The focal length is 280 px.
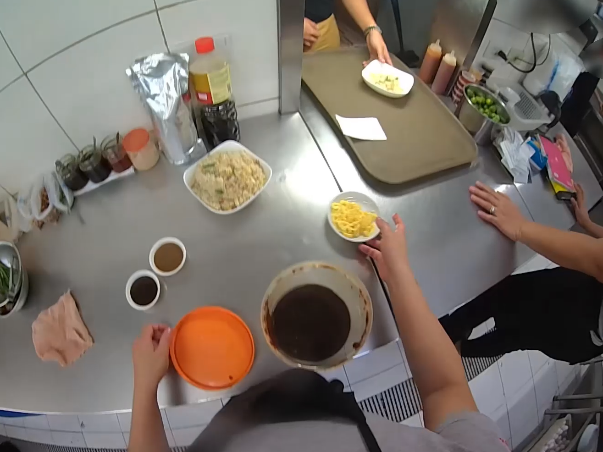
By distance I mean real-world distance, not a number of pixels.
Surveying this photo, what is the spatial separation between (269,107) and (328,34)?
49.0 centimetres

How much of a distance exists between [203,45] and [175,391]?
636 mm

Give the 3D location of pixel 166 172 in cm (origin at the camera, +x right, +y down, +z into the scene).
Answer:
(-31.4, -13.1, 60.5)

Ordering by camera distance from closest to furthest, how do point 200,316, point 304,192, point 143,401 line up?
point 143,401
point 200,316
point 304,192

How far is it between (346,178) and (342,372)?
3.597ft

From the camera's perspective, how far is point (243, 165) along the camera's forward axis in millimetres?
535

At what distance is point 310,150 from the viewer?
65.8 centimetres

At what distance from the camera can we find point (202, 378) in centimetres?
41.6

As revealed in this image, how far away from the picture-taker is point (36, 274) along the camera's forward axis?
1.631 ft

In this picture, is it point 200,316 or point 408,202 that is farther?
point 408,202

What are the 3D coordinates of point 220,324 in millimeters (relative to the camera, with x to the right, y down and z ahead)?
(-134, 167, 442)

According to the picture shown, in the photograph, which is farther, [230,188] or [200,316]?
[230,188]

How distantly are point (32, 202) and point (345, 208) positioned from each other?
755 mm

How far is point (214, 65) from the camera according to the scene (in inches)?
18.83

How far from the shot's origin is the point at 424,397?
322 mm

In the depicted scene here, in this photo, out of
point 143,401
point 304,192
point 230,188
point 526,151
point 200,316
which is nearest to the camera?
point 143,401

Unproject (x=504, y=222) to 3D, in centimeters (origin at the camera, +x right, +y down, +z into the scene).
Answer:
(52.3, -1.6, 58.4)

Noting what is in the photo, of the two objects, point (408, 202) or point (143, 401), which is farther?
point (408, 202)

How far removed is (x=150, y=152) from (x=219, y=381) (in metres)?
0.51

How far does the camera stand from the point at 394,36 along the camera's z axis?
164.7 centimetres

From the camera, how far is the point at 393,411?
114.3cm

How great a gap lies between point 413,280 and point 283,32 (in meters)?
0.53

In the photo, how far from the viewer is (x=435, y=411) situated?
284 millimetres
